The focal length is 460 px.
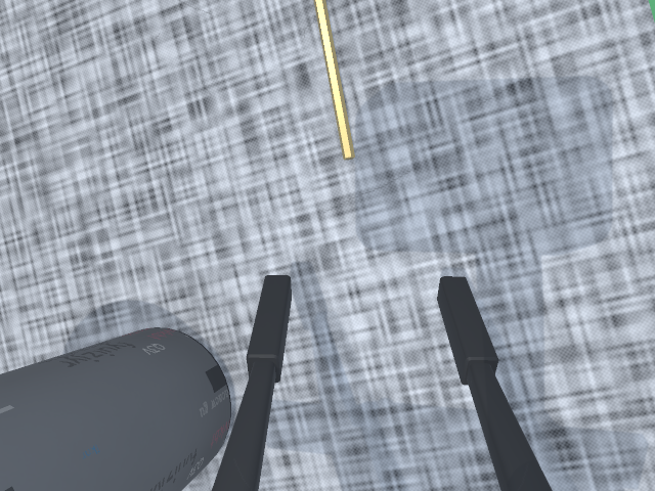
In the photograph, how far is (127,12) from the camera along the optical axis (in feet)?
0.549

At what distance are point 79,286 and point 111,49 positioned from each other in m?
0.088

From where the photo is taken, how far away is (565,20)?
13.5 centimetres

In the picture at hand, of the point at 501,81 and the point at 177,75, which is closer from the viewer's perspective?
the point at 501,81

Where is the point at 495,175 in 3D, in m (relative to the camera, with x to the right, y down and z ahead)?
(0.051, -0.021, 0.140)

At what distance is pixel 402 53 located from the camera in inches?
5.75

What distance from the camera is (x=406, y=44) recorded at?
0.146m

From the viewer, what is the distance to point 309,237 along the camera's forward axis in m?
0.154

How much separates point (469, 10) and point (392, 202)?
0.204ft

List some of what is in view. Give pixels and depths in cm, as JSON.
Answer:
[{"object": "hex key", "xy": [334, 79], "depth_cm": 14.7}]

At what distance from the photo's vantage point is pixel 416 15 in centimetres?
14.5

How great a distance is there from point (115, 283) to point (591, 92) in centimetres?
16.9

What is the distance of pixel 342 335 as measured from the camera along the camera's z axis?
152mm

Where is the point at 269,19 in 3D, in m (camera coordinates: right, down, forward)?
(-0.019, -0.076, 0.156)

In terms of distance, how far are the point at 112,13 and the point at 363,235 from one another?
0.123m

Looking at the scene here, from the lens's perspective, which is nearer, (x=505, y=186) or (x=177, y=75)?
(x=505, y=186)

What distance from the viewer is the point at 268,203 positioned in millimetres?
157
